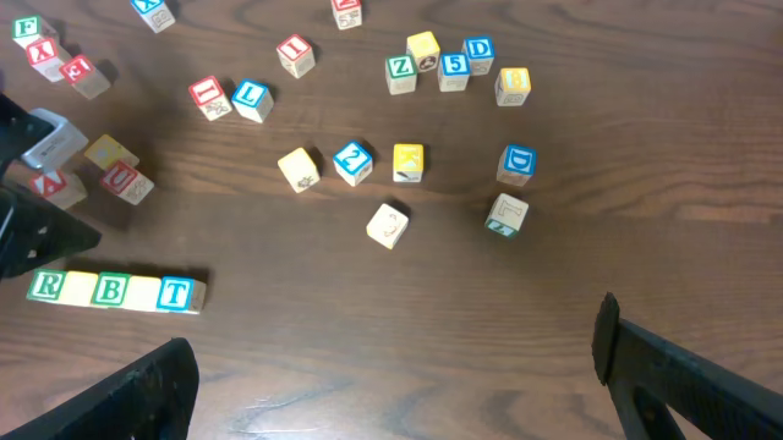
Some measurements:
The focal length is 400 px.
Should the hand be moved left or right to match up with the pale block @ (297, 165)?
Left.

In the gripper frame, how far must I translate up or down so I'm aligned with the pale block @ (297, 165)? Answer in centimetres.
Down: 4.8 cm.

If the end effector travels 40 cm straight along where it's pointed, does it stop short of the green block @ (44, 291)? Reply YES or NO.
NO.

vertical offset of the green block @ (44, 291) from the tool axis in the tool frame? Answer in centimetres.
Down: 14.2 cm.

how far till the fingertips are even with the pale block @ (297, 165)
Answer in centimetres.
Approximately 31.8 cm.

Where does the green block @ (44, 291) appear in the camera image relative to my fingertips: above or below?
Above.

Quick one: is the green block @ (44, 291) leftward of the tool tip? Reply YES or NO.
YES.

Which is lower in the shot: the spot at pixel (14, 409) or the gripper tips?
The spot at pixel (14, 409).

